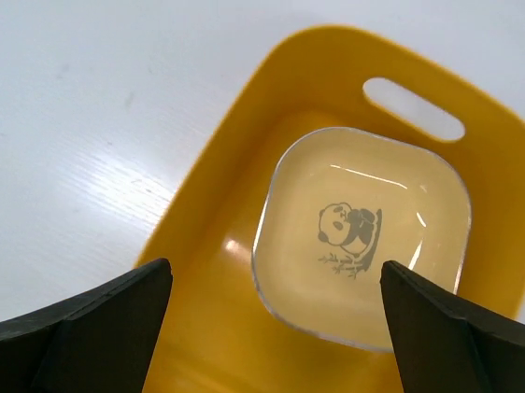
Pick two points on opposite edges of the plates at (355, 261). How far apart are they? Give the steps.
Actual span: about 15.2 cm
Opposite edges: (333, 342), (391, 139)
Span in pixels = sqrt((391 - 333)^2 + (342 - 139)^2) = 211 px
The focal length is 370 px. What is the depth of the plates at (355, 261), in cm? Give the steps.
Depth = focal length * actual span / span in pixels = 370 * 15.2 / 211 = 26.7 cm
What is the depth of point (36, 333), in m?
0.073
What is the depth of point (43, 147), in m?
0.315
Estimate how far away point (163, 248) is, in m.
0.226
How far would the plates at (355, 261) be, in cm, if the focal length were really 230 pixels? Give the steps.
Depth = focal length * actual span / span in pixels = 230 * 15.2 / 211 = 16.6 cm
